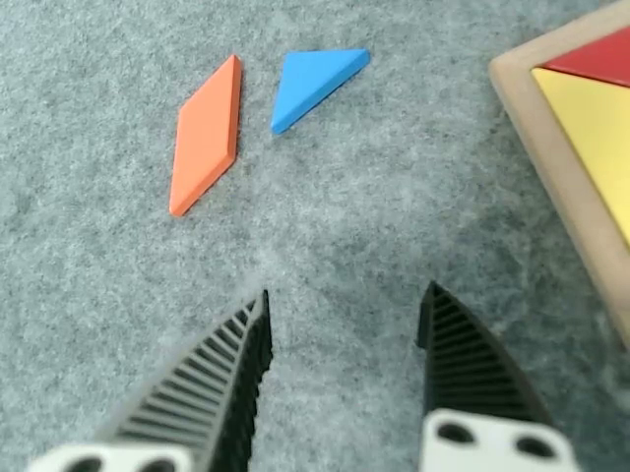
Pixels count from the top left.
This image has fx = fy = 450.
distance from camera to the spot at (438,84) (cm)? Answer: 17.6 centimetres
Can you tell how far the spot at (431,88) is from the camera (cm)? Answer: 17.6 centimetres
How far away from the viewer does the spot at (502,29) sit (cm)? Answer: 17.2 centimetres
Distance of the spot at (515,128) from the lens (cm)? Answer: 16.2 centimetres
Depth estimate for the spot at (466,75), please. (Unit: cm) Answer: 17.3 centimetres
